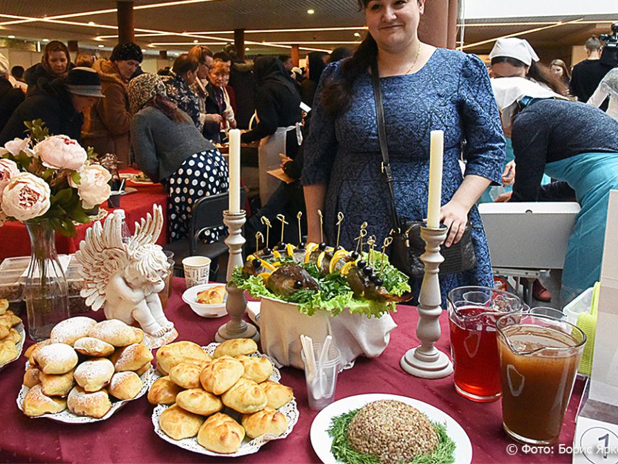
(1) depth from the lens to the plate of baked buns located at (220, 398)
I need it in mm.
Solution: Close to 1133 mm.
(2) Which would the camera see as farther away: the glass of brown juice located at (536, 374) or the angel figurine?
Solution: I'd go with the angel figurine.
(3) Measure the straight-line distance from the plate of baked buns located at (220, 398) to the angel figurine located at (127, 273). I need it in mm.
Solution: Estimated: 394 mm.
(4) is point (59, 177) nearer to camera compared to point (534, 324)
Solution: No
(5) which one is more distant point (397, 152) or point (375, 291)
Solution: Point (397, 152), it's more distant.
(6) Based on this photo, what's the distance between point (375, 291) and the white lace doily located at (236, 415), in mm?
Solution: Approximately 329 mm.
